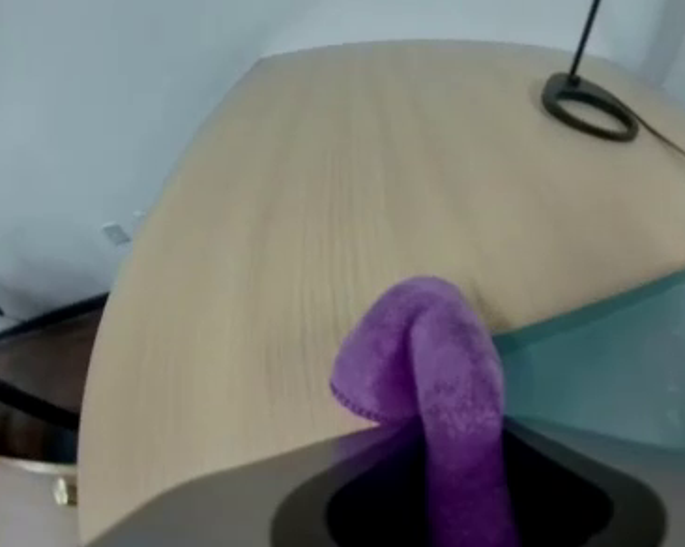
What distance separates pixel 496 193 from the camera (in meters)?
0.196

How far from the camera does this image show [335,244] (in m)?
0.197

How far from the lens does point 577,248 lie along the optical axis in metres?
0.150

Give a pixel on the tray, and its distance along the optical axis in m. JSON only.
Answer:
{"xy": [678, 366], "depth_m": 0.085}

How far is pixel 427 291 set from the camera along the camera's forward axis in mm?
110

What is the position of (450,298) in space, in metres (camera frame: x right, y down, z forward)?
(0.042, 0.010, 0.105)

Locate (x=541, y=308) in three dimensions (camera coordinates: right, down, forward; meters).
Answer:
(0.114, 0.021, 0.134)

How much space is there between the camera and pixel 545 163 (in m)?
0.207

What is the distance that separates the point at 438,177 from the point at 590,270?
141 mm

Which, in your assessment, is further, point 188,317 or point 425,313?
point 188,317

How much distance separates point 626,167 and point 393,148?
10.00 inches

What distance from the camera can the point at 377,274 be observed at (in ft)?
0.576

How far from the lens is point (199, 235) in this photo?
0.237 metres

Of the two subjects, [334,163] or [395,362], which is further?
[334,163]

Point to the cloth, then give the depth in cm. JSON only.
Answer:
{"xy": [442, 424], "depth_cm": 8.3}

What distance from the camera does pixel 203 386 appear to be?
161mm

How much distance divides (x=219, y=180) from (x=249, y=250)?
113 mm

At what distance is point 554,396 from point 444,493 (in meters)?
0.081

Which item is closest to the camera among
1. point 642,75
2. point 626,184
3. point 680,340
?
point 680,340
